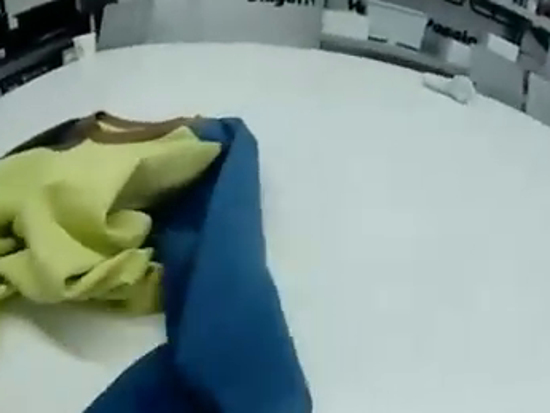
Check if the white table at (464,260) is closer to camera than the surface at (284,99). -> Yes
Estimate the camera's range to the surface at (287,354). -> 14 centimetres
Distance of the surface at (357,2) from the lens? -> 215 centimetres
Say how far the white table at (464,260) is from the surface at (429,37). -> 248 centimetres
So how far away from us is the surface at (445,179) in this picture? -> 33 centimetres
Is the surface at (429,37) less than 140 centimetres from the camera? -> No
